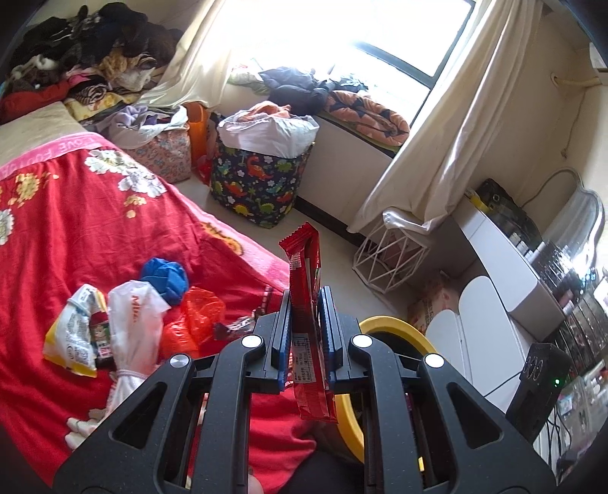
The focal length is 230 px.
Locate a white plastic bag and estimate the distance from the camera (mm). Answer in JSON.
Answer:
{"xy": [133, 323], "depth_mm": 151}

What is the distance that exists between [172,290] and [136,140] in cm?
110.0

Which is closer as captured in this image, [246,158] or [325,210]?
[246,158]

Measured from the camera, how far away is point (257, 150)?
1.014 meters

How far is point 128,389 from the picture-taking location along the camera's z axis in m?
0.118

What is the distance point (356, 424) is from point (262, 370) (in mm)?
215

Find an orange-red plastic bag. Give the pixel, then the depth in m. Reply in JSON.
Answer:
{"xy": [197, 319], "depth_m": 0.210}

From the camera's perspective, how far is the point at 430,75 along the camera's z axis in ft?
4.668

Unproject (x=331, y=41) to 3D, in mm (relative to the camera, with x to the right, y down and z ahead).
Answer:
(253, -1792, 1516)

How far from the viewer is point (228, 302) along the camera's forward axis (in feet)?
0.969

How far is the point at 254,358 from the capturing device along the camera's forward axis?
7.3 centimetres

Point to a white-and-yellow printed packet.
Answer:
[72,338]

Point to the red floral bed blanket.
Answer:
(76, 236)

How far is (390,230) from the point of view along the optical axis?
1230mm

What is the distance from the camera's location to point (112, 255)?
9.25 inches

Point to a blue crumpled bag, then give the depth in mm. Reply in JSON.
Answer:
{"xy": [166, 275], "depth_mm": 242}

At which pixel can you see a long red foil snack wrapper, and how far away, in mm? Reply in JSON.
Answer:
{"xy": [305, 288], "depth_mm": 102}

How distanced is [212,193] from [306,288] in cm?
134.6

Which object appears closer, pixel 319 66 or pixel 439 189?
pixel 439 189

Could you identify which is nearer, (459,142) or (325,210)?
(459,142)

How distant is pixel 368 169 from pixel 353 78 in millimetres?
692

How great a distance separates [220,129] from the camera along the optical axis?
1018 millimetres

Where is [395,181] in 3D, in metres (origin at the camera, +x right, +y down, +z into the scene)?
(0.497, -0.330, 1.173)
